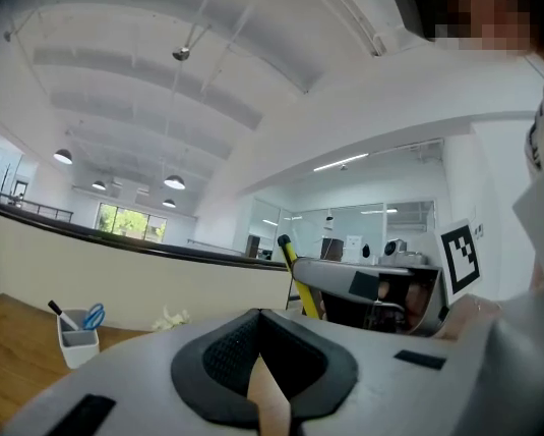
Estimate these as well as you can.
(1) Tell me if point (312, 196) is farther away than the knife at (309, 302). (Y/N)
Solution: Y
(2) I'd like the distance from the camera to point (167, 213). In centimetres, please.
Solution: Estimated at 512.5 centimetres.
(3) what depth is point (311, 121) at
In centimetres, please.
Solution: 187.1 centimetres.
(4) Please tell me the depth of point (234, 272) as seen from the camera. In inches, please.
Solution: Depth: 23.1 inches.
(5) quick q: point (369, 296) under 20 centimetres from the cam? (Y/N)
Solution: Y
